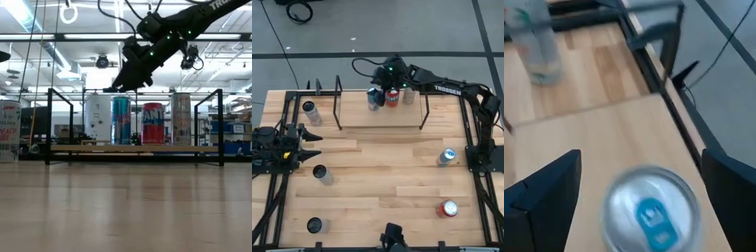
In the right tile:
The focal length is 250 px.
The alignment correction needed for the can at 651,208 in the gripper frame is 1 centimetre right and 3 centimetres down.
